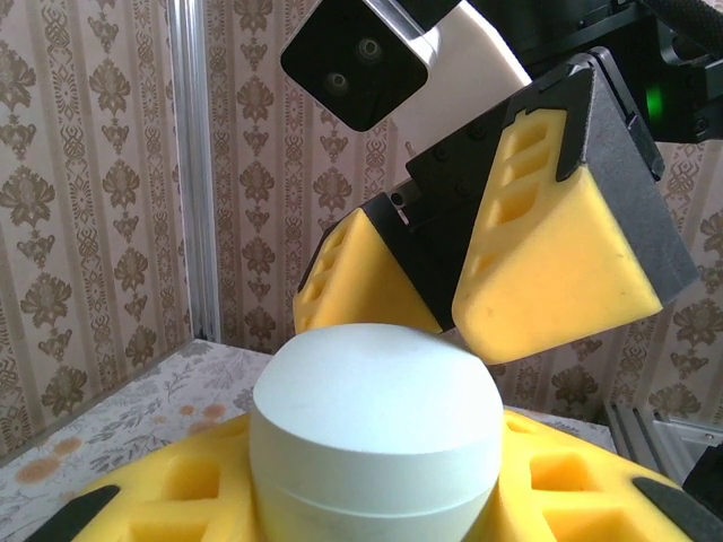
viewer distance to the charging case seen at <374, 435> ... 5.4 cm.
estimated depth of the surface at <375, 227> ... 16.5 cm.
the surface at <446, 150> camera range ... 15.2 cm.
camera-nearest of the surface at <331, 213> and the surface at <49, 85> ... The surface at <49, 85>.
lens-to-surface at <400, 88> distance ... 14.9 cm.
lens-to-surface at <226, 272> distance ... 84.5 cm.
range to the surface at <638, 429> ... 62.9 cm.
